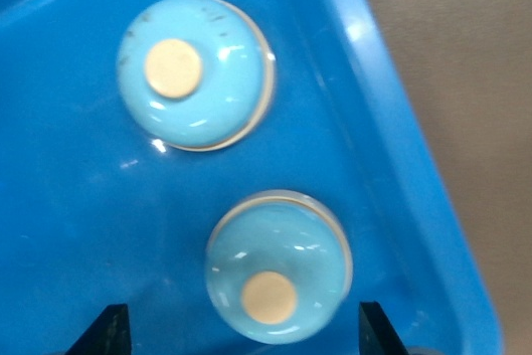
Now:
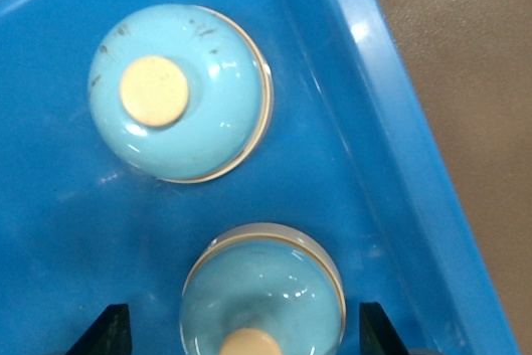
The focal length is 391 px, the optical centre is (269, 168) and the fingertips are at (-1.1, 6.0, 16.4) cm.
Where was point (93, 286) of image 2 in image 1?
[117, 263]
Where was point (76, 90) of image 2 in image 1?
[104, 73]
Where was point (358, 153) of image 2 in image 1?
[353, 132]
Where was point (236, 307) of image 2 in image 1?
[256, 256]
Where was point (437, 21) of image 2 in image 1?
[419, 7]
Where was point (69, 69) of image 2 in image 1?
[97, 56]
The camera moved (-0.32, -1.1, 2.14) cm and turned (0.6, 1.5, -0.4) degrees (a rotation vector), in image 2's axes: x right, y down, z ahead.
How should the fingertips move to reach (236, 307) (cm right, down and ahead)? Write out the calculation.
In image 1: (256, 256)
Lens distortion: small
With the camera's turn undone = (256, 256) rotated by (-0.6, -1.5, 0.4) degrees = (245, 260)
Shift in y = 260 - 307 = -47 px
Pixels from centre = 260 - 168 = 92 px
Depth = (focal length * move down - pixels from centre * move ahead) / shift = (391 * (-1.1) - 92 * 2.14) / (-47) = (-430.1 - 196.88) / (-47) = -626.98 / (-47) = 13.3 cm
Right of the camera = (x - centre x) * depth / focal length = (236 - 269) * 13.3 / 391 = -1.1 cm
Down from the camera = (y - centre y) * depth / focal length = (307 - 168) * 13.3 / 391 = 4.7 cm
Offset = (right, down, depth) - fingertips = (-1.1, 4.7, 13.3) - (-1.1, 6.0, 16.4) = (0.0, -1.3, -3.1) cm
If I closed now, would that point be between the fingertips? maybe
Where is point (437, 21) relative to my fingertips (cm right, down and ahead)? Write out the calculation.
In image 1: (419, 7)
Lens distortion: small
With the camera's turn undone = (419, 7) rotated by (-0.6, -1.5, 0.4) degrees = (408, 14)
Shift in x = 408 - 437 = -29 px
Pixels from centre = 408 - 269 = 139 px
Depth = (focal length * move right - pixels from centre * move ahead) / shift = (391 * (-0.32) - 139 * 2.14) / (-29) = (-125.12 - 297.46) / (-29) = -422.58 / (-29) = 14.6 cm
Right of the camera = (x - centre x) * depth / focal length = (437 - 269) * 14.6 / 391 = 6.3 cm
Down from the camera = (y - centre y) * depth / focal length = (21 - 168) * 14.6 / 391 = -5.5 cm
Offset = (right, down, depth) - fingertips = (6.3, -5.5, 14.6) - (-1.1, 6.0, 16.4) = (7.4, -11.5, -1.8) cm
If I closed now, would that point be between the fingertips? no
